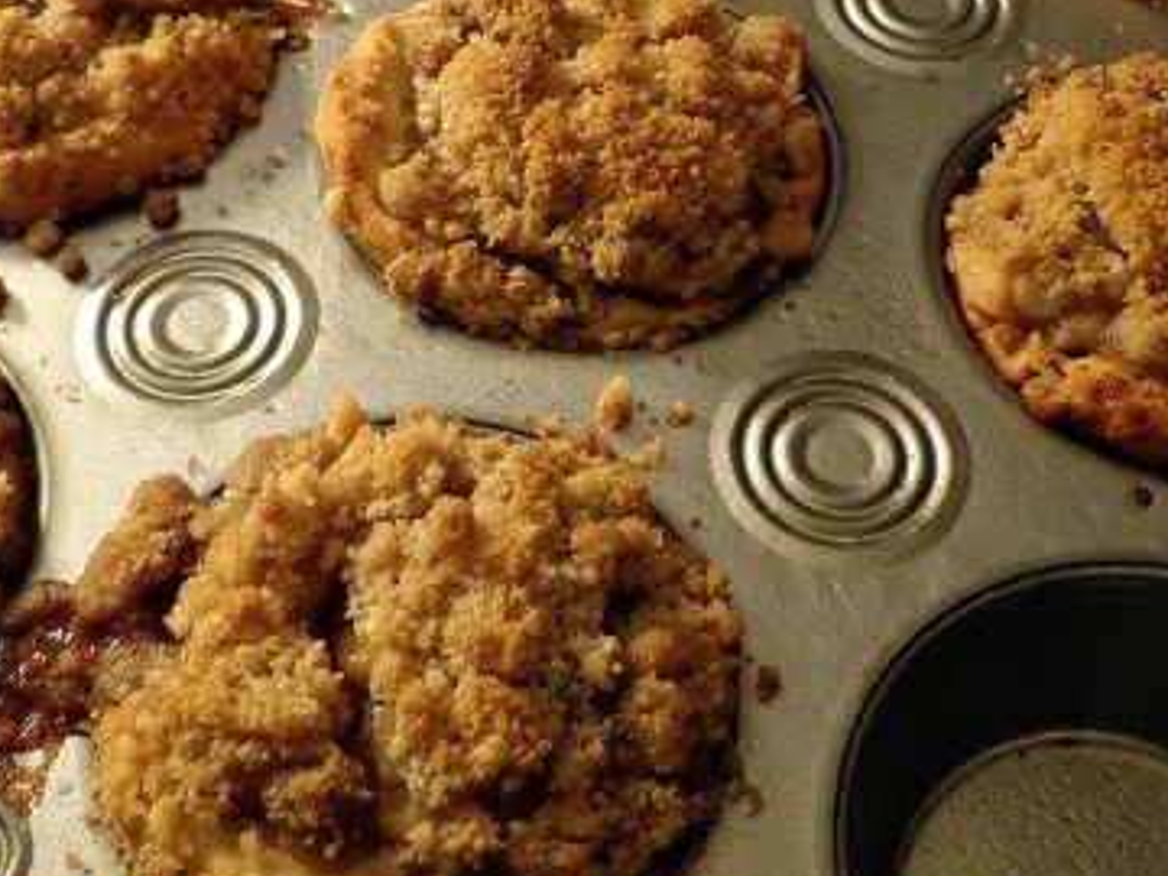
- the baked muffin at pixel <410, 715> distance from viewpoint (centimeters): 26.9
